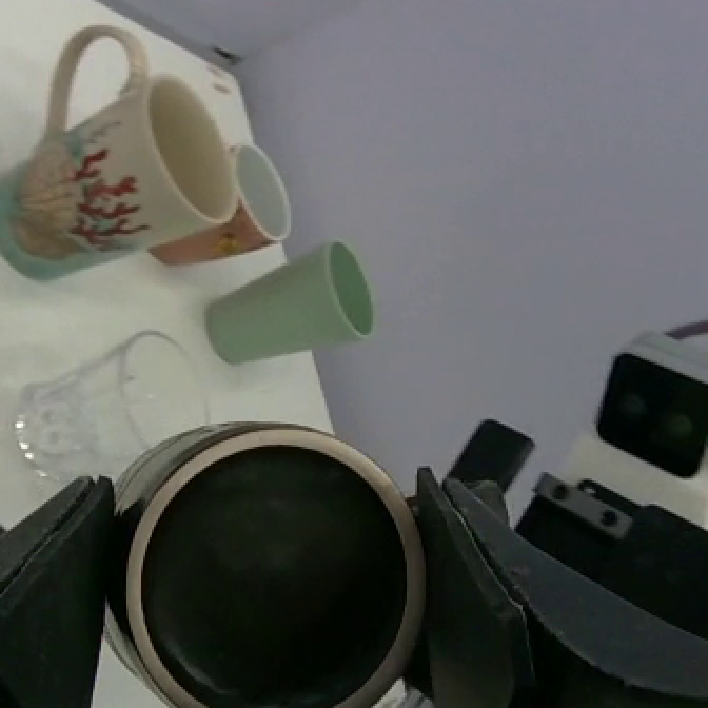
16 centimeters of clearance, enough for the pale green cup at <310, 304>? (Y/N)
Y

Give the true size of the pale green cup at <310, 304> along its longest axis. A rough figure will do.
Maybe 14 centimeters.

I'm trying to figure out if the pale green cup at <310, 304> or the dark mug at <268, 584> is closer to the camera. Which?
the dark mug

